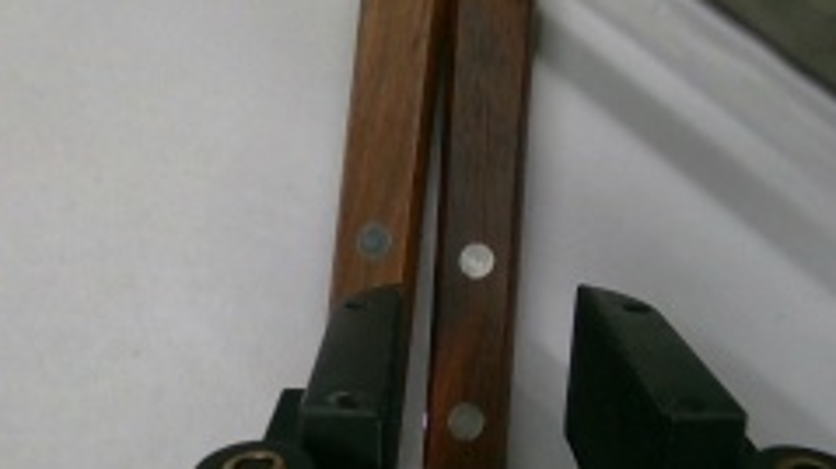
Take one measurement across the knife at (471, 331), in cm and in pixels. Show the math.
True size ~ 1.1 cm
Opposite edges: (434, 329), (511, 334)
Size in the image = sqrt((511 - 434)**2 + (334 - 329)**2) = 77 px
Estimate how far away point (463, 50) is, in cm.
12.5
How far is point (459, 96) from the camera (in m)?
0.12
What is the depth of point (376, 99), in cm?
12.6
